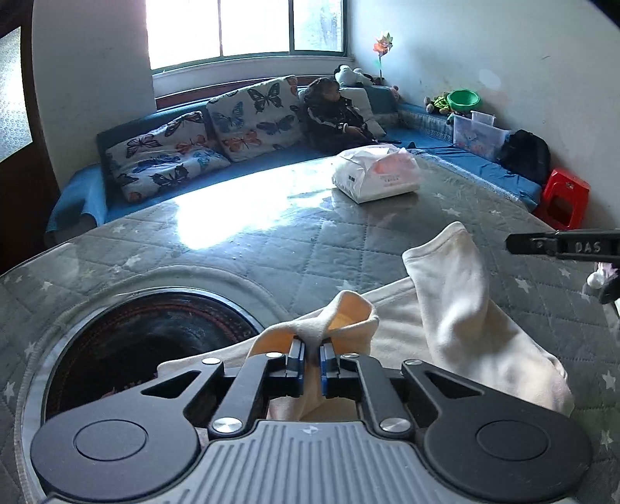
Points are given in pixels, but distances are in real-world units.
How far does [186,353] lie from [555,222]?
6.334 ft

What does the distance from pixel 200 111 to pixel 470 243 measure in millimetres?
1697

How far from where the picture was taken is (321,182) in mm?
455

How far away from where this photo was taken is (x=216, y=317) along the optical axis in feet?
0.80

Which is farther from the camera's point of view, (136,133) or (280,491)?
(136,133)

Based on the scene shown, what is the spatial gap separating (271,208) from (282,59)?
100.56 inches

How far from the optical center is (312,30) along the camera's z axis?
2152 millimetres

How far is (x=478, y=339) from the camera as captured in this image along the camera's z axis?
0.20m

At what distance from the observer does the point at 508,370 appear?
0.565 ft

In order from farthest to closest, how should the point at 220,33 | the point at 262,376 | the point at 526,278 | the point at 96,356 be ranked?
1. the point at 220,33
2. the point at 526,278
3. the point at 96,356
4. the point at 262,376

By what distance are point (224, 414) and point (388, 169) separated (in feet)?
1.30

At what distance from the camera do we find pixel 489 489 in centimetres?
3.4

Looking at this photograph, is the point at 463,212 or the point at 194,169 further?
the point at 194,169

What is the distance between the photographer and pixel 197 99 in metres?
1.69

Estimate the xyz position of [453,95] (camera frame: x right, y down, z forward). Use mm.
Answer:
(1046, -1322, 1652)

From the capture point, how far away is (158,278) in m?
0.28

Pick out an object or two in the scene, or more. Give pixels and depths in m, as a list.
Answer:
- white packet [378, 175]: 0.386 m
- cream cloth [446, 322]: 0.210 m
- table [271, 240]: 0.330 m
- person [333, 113]: 1.636 m
- blue sofa [89, 194]: 0.875 m

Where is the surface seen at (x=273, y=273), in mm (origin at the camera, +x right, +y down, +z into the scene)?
(-39, 0, 286)
